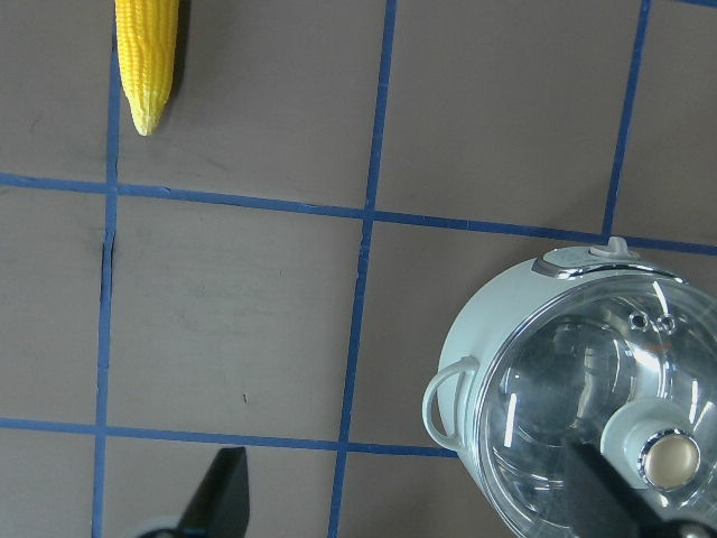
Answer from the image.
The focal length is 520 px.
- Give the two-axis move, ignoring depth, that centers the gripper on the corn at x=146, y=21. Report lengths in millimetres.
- 188 mm to the left and 232 mm up, then it's aligned.
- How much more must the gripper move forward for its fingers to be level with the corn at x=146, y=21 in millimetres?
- Something like 287 mm.
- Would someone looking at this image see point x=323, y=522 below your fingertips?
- Yes.
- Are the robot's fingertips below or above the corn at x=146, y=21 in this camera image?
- The robot's fingertips appear below the corn at x=146, y=21 in the camera image.
